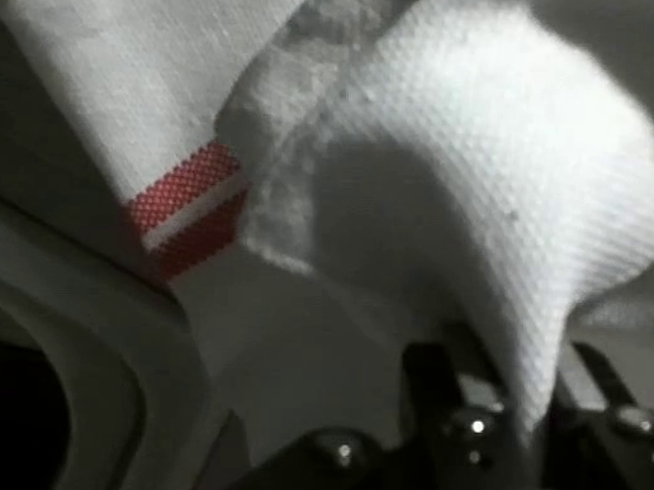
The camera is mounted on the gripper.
Prompt: Check whether the distance from the camera to the white towel at (512,138) is below 0.07 metres.
Response: No

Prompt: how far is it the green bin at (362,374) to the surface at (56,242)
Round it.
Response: This photo doesn't show any green bin.

Prompt: What is the depth separation between the surface at (421,67) and the surface at (6,57), the farther of the two? Round it.
Response: About 0.10 metres

Prompt: What's the camera depth reading for the surface at (159,29)? Round it.
Response: About 0.20 metres

